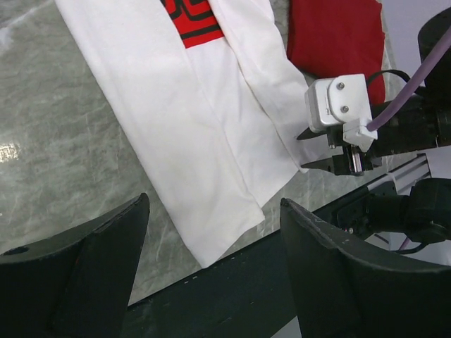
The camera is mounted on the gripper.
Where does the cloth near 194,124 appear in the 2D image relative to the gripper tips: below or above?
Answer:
above
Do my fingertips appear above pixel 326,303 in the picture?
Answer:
yes
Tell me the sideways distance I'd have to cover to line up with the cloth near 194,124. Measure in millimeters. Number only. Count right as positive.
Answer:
-31
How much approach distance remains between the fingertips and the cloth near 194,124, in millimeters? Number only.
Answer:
165
